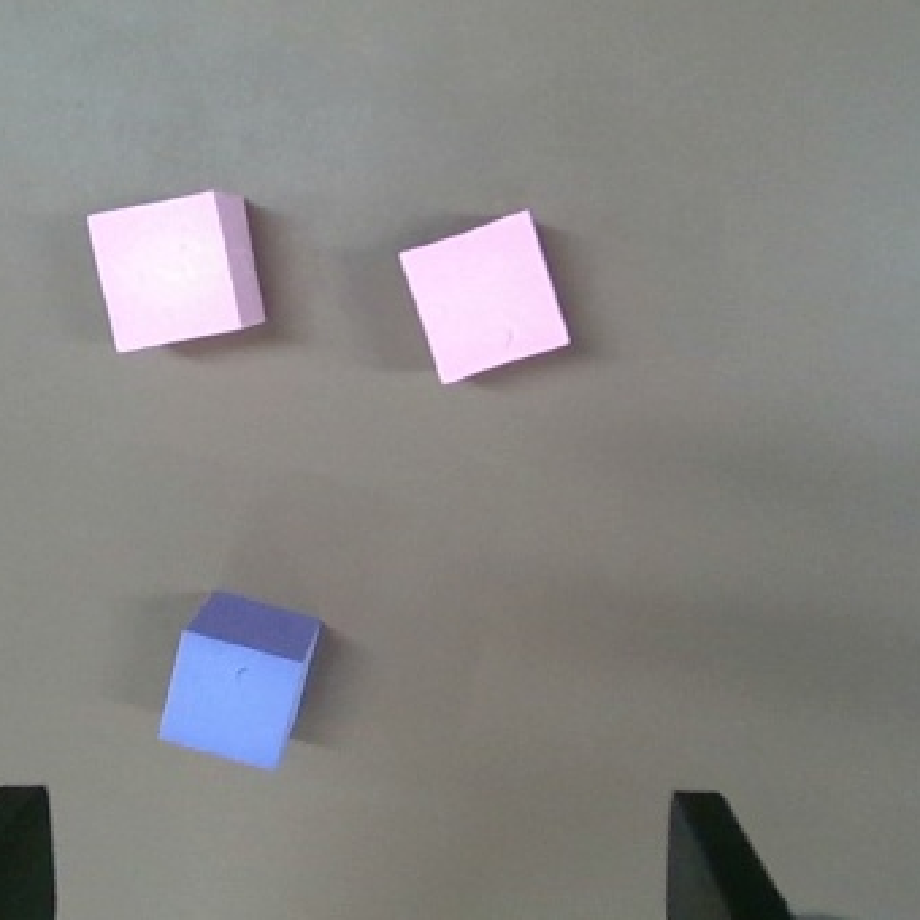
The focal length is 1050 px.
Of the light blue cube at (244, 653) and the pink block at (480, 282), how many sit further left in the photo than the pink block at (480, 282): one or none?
one

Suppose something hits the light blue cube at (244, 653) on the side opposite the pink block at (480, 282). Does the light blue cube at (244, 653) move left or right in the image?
right

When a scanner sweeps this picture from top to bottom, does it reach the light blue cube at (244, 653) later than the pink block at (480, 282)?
yes

